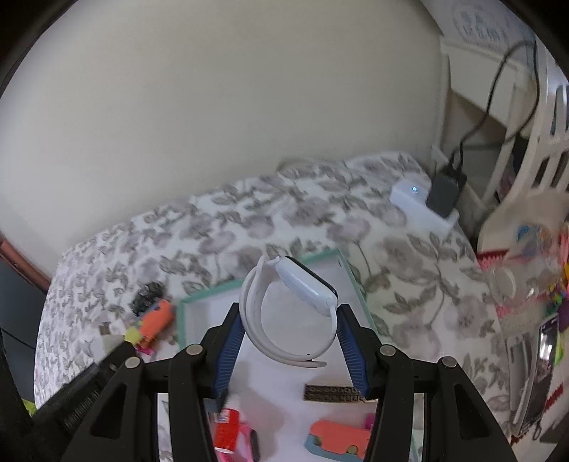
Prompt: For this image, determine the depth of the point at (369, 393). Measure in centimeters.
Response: approx. 6.0 cm

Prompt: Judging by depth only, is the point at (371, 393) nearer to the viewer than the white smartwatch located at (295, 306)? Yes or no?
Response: yes

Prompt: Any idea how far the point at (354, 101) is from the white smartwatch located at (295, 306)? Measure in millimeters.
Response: approx. 382 mm

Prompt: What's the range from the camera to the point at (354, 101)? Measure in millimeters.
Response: approx. 337 mm

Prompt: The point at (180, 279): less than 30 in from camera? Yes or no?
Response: yes

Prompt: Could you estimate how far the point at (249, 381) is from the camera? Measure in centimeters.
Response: approx. 22.3 cm

